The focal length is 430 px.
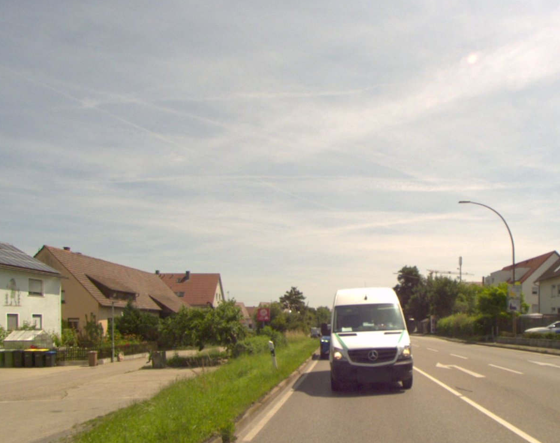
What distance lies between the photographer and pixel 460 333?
39477 millimetres

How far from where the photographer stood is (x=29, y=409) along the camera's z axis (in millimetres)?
12725

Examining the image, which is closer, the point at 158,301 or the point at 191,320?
the point at 191,320

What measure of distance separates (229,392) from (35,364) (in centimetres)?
2293

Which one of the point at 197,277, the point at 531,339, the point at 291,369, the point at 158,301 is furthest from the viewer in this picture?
the point at 197,277

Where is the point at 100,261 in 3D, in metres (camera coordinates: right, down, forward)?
(-20.53, 5.25, 55.30)

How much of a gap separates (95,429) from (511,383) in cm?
1005

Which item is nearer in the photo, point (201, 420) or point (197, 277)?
point (201, 420)

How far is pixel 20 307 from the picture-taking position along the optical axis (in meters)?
35.2

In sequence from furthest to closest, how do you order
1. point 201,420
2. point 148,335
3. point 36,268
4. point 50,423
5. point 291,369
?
1. point 148,335
2. point 36,268
3. point 291,369
4. point 50,423
5. point 201,420

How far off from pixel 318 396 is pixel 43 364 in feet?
77.4

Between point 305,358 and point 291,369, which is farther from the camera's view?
point 305,358

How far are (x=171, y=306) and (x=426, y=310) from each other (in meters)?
43.8

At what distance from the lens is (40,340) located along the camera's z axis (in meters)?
30.5

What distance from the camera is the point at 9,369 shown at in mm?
26710

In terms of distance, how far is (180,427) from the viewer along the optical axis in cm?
572

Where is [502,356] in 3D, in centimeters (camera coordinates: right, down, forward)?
(1030, 597, 1754)

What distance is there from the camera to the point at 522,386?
9137mm

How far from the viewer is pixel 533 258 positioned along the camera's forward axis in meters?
70.1

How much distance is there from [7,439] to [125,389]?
7.07 metres

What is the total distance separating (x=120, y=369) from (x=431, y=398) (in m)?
21.8

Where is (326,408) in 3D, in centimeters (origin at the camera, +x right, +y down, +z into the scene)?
(95, 372, 806)

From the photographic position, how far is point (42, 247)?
4685 cm
